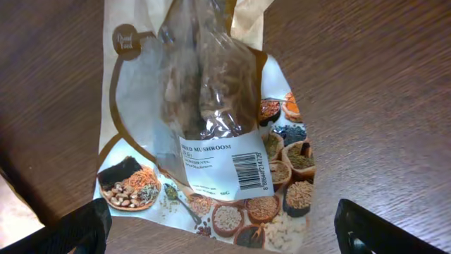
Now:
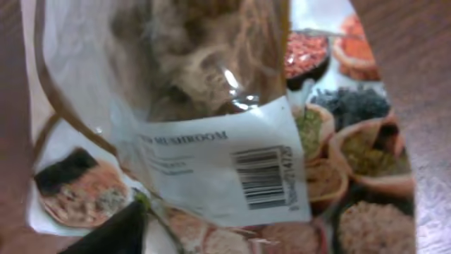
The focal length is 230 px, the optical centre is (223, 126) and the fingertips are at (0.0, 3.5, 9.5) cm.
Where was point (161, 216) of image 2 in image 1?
[184, 202]
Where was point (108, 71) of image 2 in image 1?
[165, 110]
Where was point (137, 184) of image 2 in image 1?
[169, 180]
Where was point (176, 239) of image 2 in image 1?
[195, 215]
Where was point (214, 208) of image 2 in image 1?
[222, 188]
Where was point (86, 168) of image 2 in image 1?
[133, 171]
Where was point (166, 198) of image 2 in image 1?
[192, 185]
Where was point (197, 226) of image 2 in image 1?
[208, 205]
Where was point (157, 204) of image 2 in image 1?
[182, 194]
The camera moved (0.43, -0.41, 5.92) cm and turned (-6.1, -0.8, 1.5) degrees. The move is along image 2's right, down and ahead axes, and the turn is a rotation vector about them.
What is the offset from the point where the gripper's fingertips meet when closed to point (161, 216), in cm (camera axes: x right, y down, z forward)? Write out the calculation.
Same point in image 1: (184, 202)
Lens distortion: small
Without the rotation = (184, 202) rotated by (6.1, 0.8, -1.5) degrees = (190, 176)
Shift in y = 176 - 216 = -40 px
Pixels from centre = 176 - 126 = 50 px
Depth = (focal length · move down - pixels from centre · move ahead) / shift = (230 · (-0.41) - 50 · 5.92) / (-40) = (-94.3 - 296) / (-40) = -390.3 / (-40) = 9.8 cm
Right of the camera = (x - centre x) · depth / focal length = (161 - 223) · 9.8 / 230 = -2.6 cm
Down from the camera = (y - centre y) · depth / focal length = (216 - 126) · 9.8 / 230 = 3.8 cm
Offset = (right, down, depth) - fingertips = (-2.6, 3.8, 9.8) - (0.0, 3.5, 9.5) = (-2.6, 0.3, 0.3) cm
Between the fingers? maybe
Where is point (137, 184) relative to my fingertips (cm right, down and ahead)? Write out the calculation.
Same point in image 1: (169, 180)
Lens distortion: small
Without the rotation = (169, 180) rotated by (6.1, 0.8, -1.5) degrees = (174, 156)
Shift in x = 174 - 137 = 37 px
Pixels from centre = 174 - 223 = -49 px
Depth = (focal length · move right - pixels from centre · move ahead) / shift = (230 · 0.43 - (-49) · 5.92) / 37 = (98.9 - (-290.08)) / 37 = 388.98 / 37 = 10.5 cm
Right of the camera = (x - centre x) · depth / focal length = (137 - 223) · 10.5 / 230 = -3.9 cm
Down from the camera = (y - centre y) · depth / focal length = (184 - 126) · 10.5 / 230 = 2.6 cm
Offset = (right, down, depth) - fingertips = (-3.9, 2.6, 10.5) - (0.0, 3.5, 9.5) = (-3.9, -0.9, 1.0) cm
Between the fingers? maybe
